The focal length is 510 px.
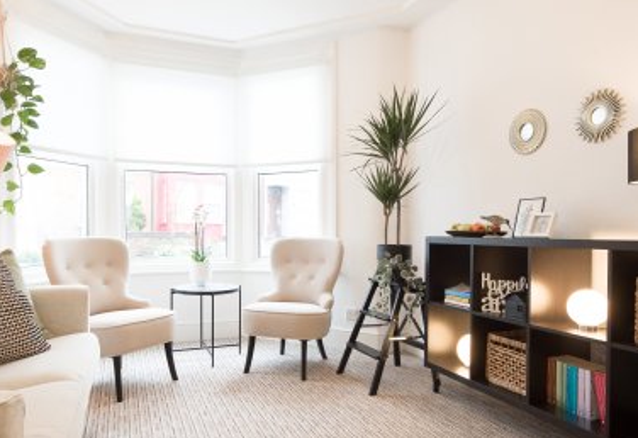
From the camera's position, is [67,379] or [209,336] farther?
[209,336]

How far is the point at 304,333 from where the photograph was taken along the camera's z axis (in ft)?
11.0

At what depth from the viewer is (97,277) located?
11.1 ft

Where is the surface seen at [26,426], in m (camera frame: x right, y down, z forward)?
(-0.78, 0.55, 1.36)

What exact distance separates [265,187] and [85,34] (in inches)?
77.9

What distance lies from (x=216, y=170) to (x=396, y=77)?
184 cm

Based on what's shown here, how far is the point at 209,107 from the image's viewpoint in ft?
15.4

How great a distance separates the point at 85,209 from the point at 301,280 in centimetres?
192

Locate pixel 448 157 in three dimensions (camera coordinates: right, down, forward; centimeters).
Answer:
(94, -46, 373)

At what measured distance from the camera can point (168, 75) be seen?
453 cm

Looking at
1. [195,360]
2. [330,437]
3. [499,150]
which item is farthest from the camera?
[195,360]

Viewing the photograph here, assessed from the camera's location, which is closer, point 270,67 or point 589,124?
point 589,124

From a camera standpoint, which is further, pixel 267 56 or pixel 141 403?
pixel 267 56

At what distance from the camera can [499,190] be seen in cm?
326

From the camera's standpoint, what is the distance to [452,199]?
3.68 metres

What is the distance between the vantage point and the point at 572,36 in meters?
2.74

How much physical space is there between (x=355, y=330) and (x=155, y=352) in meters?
1.74

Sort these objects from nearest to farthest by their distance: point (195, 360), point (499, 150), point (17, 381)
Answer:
point (17, 381) → point (499, 150) → point (195, 360)

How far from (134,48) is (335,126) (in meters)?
1.88

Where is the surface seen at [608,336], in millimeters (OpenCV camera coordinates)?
(1140, 463, 2048)

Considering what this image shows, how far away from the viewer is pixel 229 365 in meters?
3.71

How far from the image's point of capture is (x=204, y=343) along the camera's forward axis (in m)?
4.43

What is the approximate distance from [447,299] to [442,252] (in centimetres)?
29
